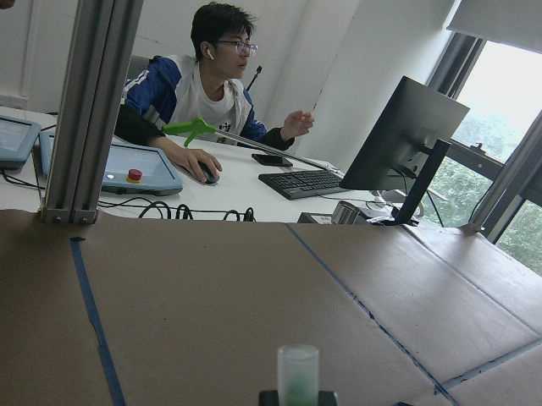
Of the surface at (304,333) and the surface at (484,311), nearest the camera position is the surface at (304,333).
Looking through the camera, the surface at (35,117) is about 1.049 m away.
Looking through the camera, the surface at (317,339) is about 0.524 m away.
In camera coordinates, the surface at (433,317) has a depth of 0.693 m.
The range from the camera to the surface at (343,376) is 0.481 m.
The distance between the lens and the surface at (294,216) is 1.113 m.
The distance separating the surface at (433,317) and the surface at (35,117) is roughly 1.073 m.
